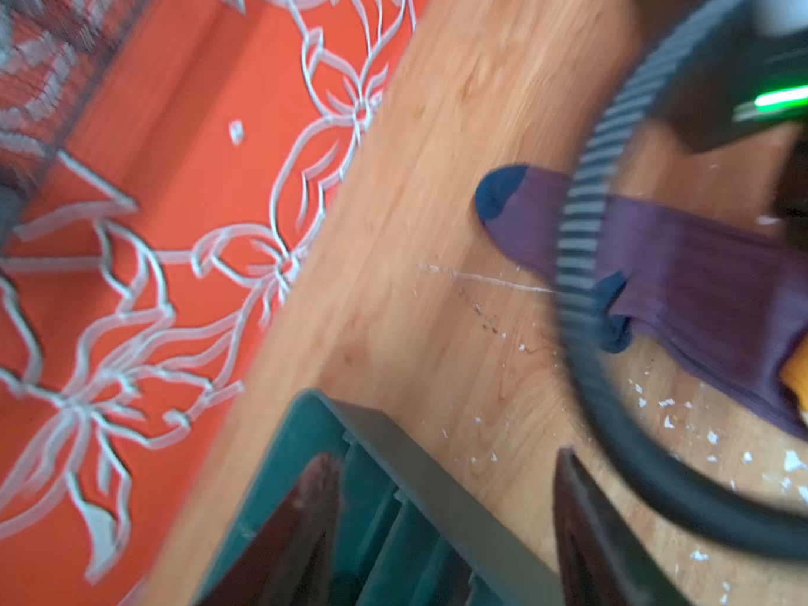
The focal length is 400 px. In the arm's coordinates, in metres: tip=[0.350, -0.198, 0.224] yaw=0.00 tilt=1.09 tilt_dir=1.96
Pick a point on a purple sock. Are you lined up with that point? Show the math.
Purple sock: at (707, 283)
Where the gripper would land, going straight down: (633, 474)
Offset right in the picture ≈ 0.069 m
Offset up in the picture ≈ 0.099 m
Picture right, in the arm's axes = (cos(yaw), sin(yaw)) = (cos(0.00), sin(0.00)) = (1.000, 0.000)
Picture up, in the arm's axes = (-sin(yaw), cos(yaw)) = (0.000, 1.000)
Move = offset right · picture right + offset up · picture up = 0.069 · (1.000, 0.000) + 0.099 · (0.000, 1.000) = (0.069, 0.099) m
Goal = tip + move = (0.350, -0.198) + (0.069, 0.099) = (0.419, -0.099) m
Length of the move = √(0.069² + 0.099²) = 0.121 m
Lined up (within 0.02 m)? 0.121 ≥ 0.02, so no
